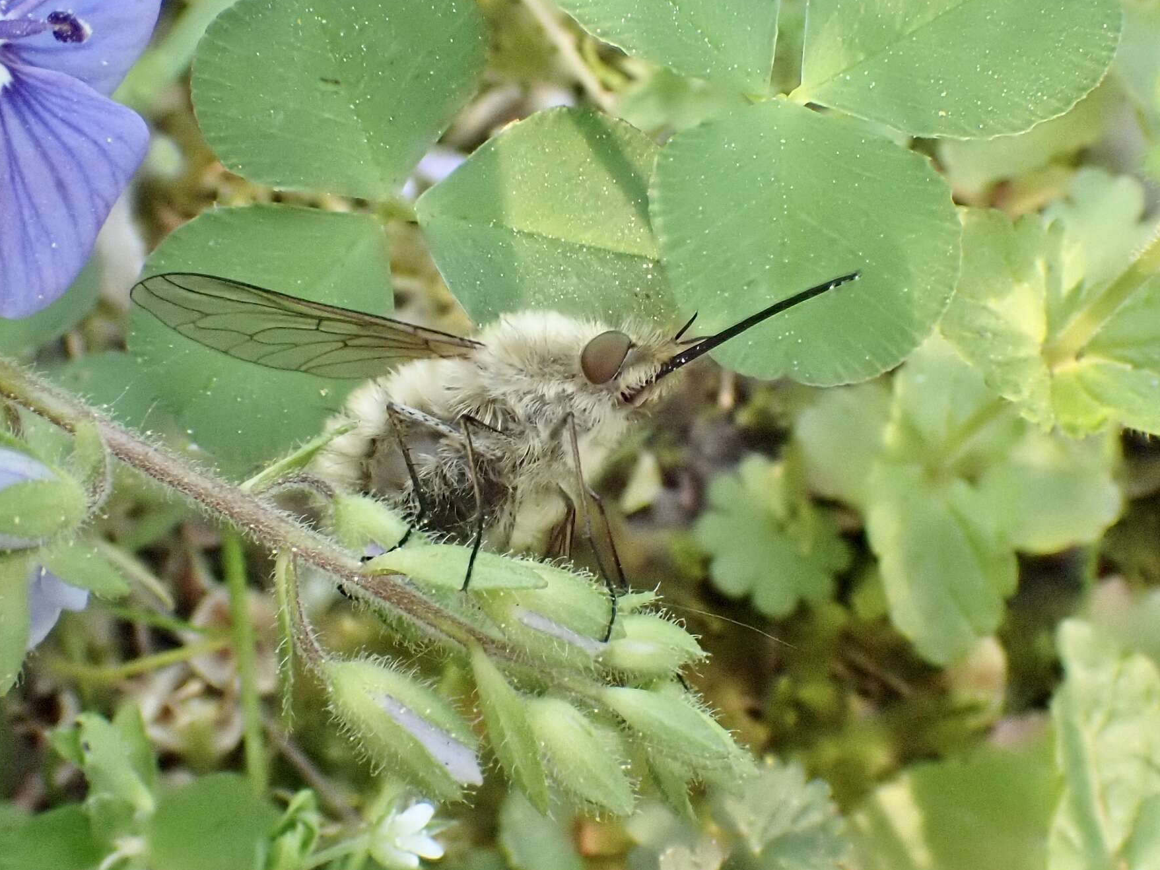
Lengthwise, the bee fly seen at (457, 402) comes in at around 0.7 inches.
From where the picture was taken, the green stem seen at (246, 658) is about 2.4 inches away.
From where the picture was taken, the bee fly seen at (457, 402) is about 1.9 inches away.
